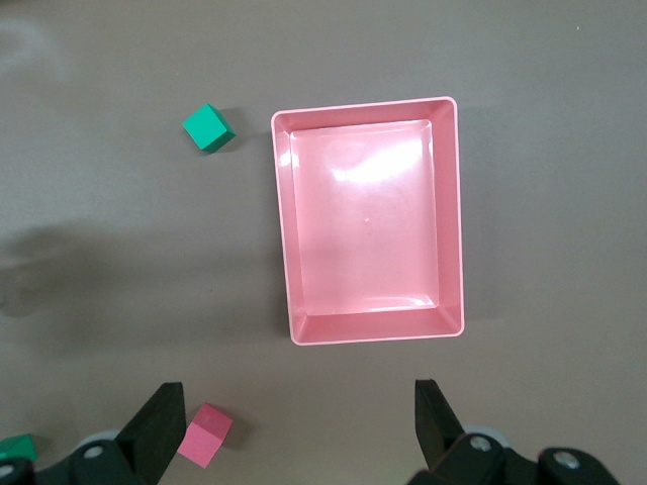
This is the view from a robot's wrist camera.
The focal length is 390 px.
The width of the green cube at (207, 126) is 5.5 cm.
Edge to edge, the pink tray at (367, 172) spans 24.6 cm.
